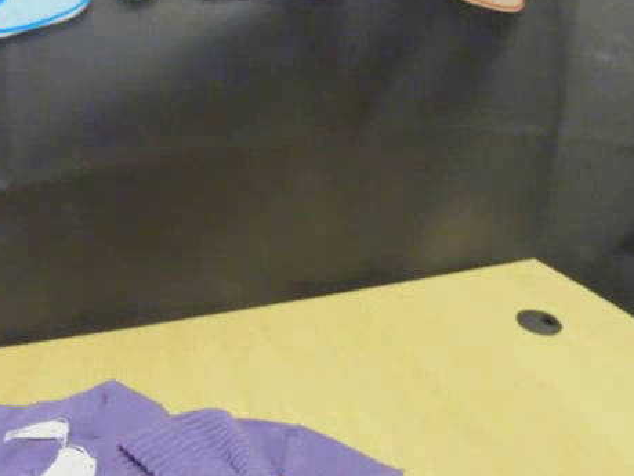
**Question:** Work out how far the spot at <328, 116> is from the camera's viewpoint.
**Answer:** The depth is 18.1 in.

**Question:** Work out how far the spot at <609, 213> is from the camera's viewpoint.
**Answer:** The depth is 27.0 in.

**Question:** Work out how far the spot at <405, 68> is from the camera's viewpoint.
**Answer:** The depth is 18.4 in.

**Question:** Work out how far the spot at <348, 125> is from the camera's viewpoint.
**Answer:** The depth is 18.5 in.

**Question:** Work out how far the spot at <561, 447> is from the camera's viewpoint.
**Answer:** The depth is 10.7 in.

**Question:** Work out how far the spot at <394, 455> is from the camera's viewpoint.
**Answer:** The depth is 10.9 in.

